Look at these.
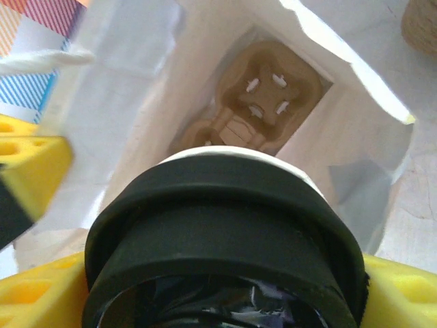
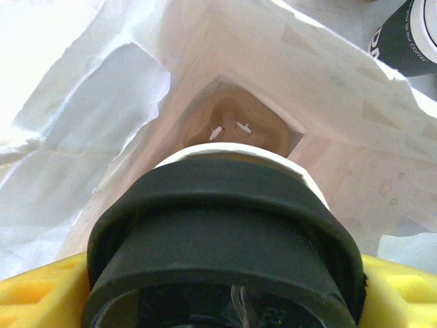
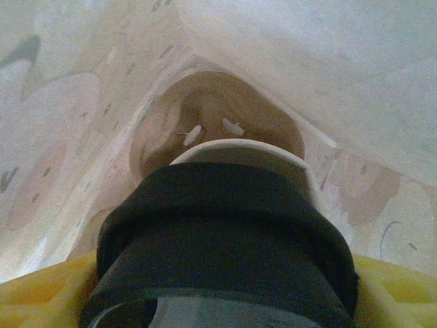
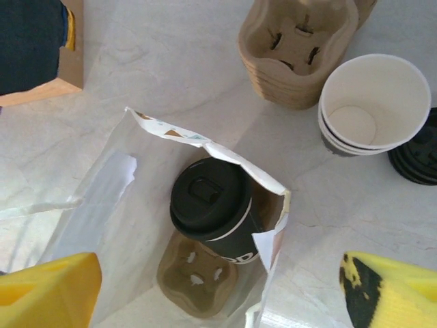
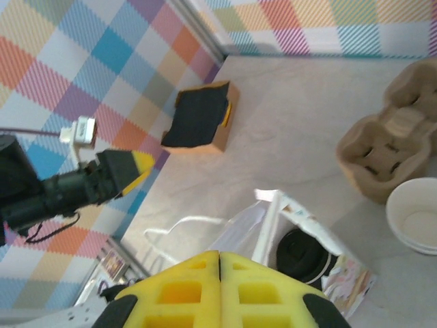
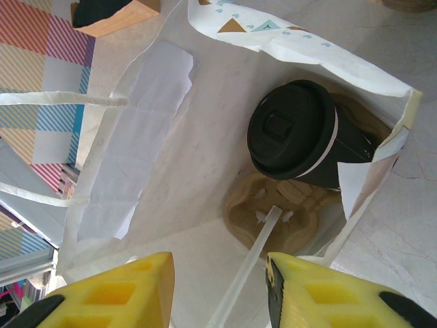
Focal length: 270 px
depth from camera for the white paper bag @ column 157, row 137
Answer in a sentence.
I'd estimate 18.7 cm.
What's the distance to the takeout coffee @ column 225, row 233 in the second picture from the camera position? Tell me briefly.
Roughly 5.9 cm.
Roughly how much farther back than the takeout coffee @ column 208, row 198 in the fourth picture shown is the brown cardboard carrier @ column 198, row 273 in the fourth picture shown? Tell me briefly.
About 14.2 cm.
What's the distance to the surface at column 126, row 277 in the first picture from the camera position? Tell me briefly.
About 5.8 cm.
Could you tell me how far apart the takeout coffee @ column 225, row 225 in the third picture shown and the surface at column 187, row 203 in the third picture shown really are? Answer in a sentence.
The distance is about 1.1 cm.
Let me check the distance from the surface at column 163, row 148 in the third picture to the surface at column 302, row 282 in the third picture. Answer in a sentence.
It's about 18.4 cm.
